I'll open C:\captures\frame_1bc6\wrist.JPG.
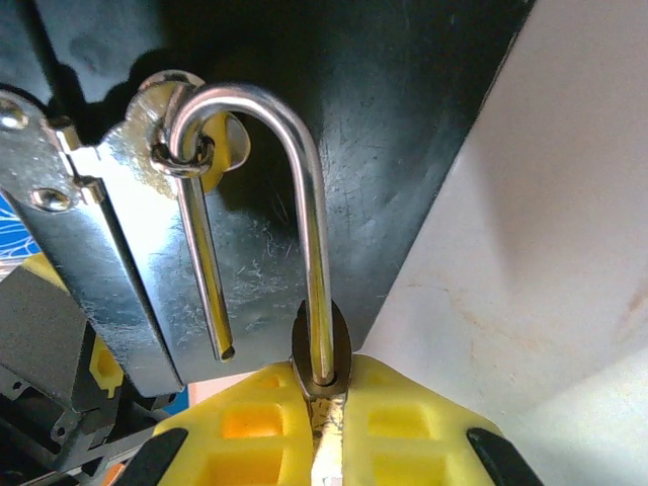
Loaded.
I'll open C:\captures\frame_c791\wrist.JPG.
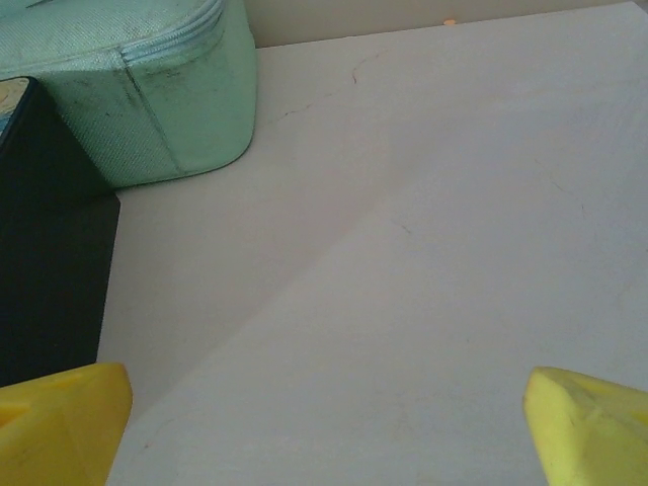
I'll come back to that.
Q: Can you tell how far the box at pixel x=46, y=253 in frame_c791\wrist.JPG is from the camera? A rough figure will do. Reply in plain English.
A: 17 centimetres or so.
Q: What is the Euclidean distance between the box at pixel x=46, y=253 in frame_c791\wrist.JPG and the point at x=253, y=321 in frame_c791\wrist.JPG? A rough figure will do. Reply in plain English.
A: That's roughly 10 centimetres.
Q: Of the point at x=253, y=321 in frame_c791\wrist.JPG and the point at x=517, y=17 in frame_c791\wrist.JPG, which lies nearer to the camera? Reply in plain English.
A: The point at x=253, y=321 in frame_c791\wrist.JPG, I think.
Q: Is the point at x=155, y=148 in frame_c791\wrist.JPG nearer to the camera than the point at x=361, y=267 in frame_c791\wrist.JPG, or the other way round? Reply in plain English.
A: the point at x=361, y=267 in frame_c791\wrist.JPG
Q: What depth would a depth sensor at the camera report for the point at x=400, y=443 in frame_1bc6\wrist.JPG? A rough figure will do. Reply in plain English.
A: Looks like 6 centimetres.
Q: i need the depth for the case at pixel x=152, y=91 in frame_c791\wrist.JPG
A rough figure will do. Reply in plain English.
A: The depth is 22 centimetres.
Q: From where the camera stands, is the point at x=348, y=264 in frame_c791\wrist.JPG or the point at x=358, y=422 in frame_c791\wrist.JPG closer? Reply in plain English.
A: the point at x=358, y=422 in frame_c791\wrist.JPG
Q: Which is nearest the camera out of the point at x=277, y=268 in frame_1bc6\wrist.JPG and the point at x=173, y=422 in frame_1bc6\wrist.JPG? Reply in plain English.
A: The point at x=173, y=422 in frame_1bc6\wrist.JPG, it seems.
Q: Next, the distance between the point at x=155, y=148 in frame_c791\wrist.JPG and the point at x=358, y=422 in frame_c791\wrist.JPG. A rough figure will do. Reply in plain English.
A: Roughly 19 centimetres.
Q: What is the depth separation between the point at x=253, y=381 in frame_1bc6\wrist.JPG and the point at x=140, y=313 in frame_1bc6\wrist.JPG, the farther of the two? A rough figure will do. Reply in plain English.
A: My estimate is 3 centimetres.
